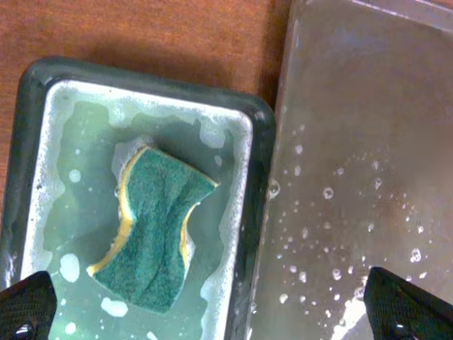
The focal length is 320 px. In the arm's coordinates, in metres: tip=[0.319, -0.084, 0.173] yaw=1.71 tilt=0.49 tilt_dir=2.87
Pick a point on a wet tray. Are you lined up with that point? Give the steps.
Wet tray: at (93, 108)
Spot straight below the gripper: (170, 216)
Offset right in the picture ≈ -0.061 m
Offset up in the picture ≈ 0.086 m
Picture right, in the arm's axes = (cos(yaw), sin(yaw)) = (cos(1.71), sin(1.71)) = (-0.139, 0.990)
Picture up, in the arm's axes = (-sin(yaw), cos(yaw)) = (-0.990, -0.139)
Move = offset right × picture right + offset up × picture up = -0.061 × (-0.139, 0.990) + 0.086 × (-0.990, -0.139) = (-0.077, -0.072) m
Goal = tip + move = (0.319, -0.084) + (-0.077, -0.072) = (0.242, -0.156) m
Length of the move = √((-0.077)² + (-0.072)²) = 0.105 m
Lined up (within 0.02 m)? 0.105 ≥ 0.02, so no
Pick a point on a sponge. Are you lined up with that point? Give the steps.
Sponge: at (141, 270)
Spot straight below the gripper: (170, 216)
Offset right in the picture ≈ -0.022 m
Offset up in the picture ≈ -0.041 m
Picture right, in the arm's axes = (cos(yaw), sin(yaw)) = (cos(1.71), sin(1.71)) = (-0.139, 0.990)
Picture up, in the arm's axes = (-sin(yaw), cos(yaw)) = (-0.990, -0.139)
Move = offset right × picture right + offset up × picture up = -0.022 × (-0.139, 0.990) + (-0.041) × (-0.990, -0.139) = (0.044, -0.016) m
Goal = tip + move = (0.319, -0.084) + (0.044, -0.016) = (0.363, -0.100) m
Length of the move = √(0.044² + (-0.016)²) = 0.047 m
Lined up (within 0.02 m)? 0.047 ≥ 0.02, so no
